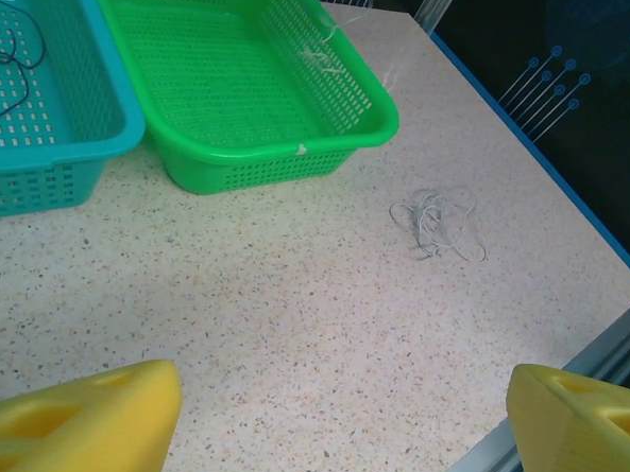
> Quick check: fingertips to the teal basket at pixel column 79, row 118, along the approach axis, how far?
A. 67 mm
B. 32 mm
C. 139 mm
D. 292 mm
D. 292 mm
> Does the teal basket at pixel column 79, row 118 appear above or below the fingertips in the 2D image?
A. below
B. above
B. above
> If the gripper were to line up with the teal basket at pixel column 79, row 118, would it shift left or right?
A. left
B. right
A. left
